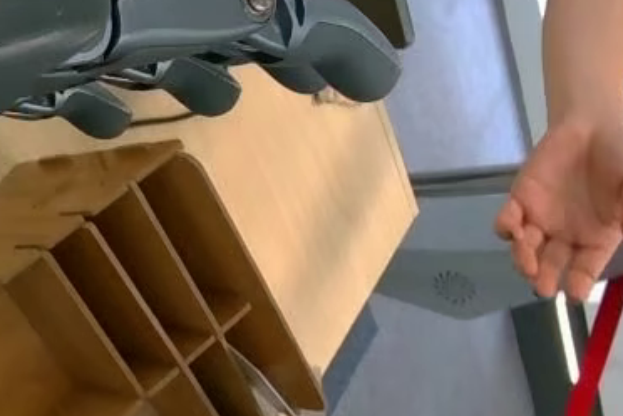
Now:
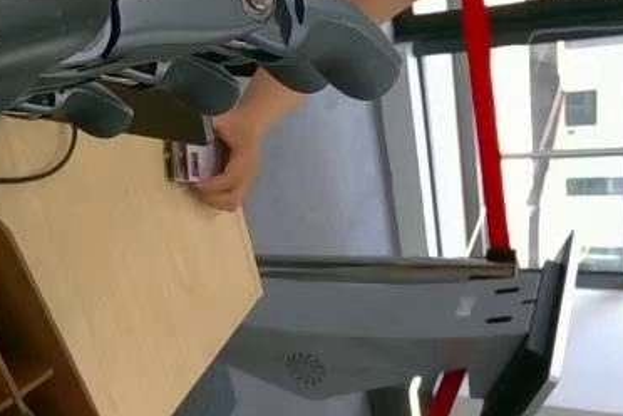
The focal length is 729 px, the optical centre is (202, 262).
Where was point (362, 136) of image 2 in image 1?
[484, 36]
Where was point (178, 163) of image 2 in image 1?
hidden
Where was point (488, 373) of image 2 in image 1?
out of view
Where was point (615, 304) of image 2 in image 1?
out of view
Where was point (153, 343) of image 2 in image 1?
[317, 272]
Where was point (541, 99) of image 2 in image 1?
out of view
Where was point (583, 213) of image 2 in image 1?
out of view
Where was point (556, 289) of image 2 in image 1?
out of view
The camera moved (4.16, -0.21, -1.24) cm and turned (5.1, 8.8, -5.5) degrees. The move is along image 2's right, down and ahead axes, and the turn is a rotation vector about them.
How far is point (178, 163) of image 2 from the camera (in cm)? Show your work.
In image 1: hidden, so can't triangulate
Depth by eye: about 66.8 cm
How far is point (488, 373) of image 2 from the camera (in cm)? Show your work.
In image 1: out of view, so can't triangulate
Depth by eye: about 119.5 cm
